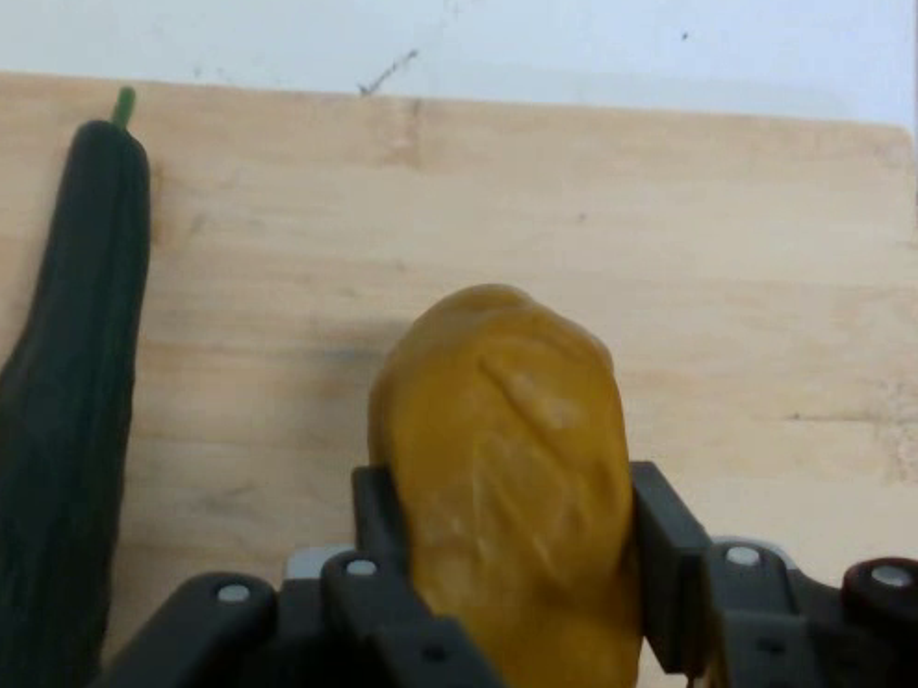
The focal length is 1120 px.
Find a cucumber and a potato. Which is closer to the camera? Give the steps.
Cucumber: pixel (47, 531), depth ~ 22.4 cm
Potato: pixel (512, 481), depth ~ 17.6 cm
Comparison: 17.6 < 22.4
Answer: potato
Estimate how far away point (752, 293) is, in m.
0.274
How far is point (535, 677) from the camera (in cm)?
17.0
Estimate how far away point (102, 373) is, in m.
0.239
